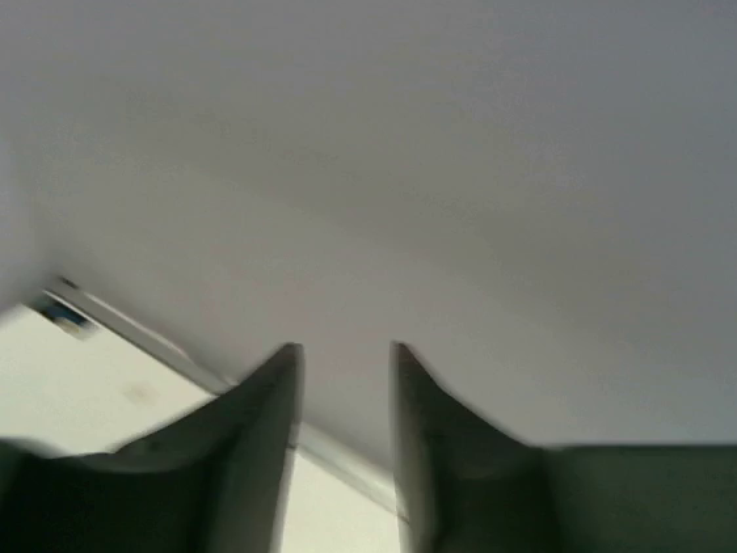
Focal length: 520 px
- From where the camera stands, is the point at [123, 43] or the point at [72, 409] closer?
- the point at [123, 43]
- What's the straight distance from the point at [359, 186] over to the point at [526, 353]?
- 18.9 cm
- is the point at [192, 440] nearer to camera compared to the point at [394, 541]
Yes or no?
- yes
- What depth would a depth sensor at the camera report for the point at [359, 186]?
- 41.6 cm
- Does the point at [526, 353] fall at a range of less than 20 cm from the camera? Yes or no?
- no
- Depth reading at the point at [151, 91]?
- 49.1 cm
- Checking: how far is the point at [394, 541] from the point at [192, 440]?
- 52.6 cm
